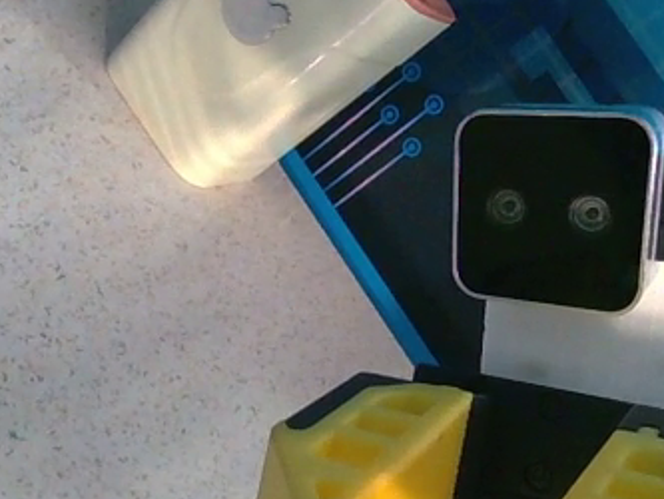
Checking: how far is the spot at pixel (x=545, y=366) from my camera right now?
Answer: 17.7 centimetres
Find how much deeper the spot at pixel (x=182, y=282) is than the spot at pixel (x=312, y=424) in this image.
Answer: 34.8 centimetres
Can you tell me whether the spot at pixel (x=579, y=372) or the spot at pixel (x=425, y=414) is closer to the camera?
Answer: the spot at pixel (x=425, y=414)
Ranking the spot at pixel (x=80, y=490) and the spot at pixel (x=515, y=118) by distance from the camera, which comes out farther?
Answer: the spot at pixel (x=80, y=490)
How far is the spot at pixel (x=182, y=282) to the spot at pixel (x=312, y=424)?
Answer: 35.9 centimetres
